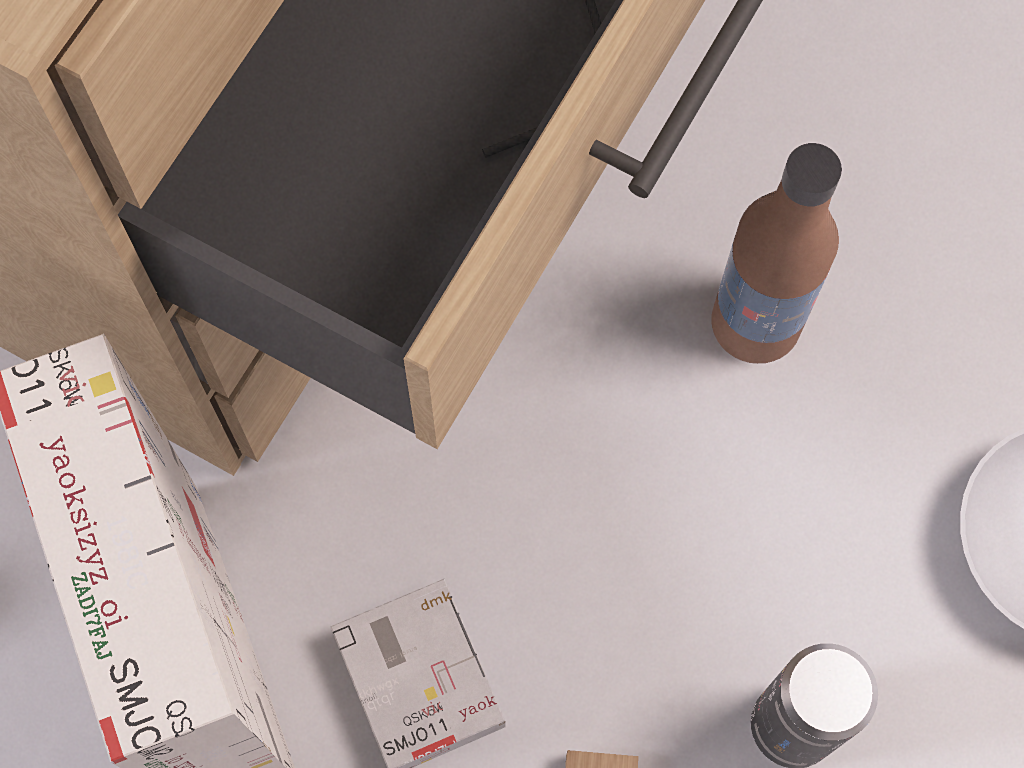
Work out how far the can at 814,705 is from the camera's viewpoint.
About 965 mm
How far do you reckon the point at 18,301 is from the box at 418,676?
About 322 mm
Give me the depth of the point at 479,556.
About 1128 mm
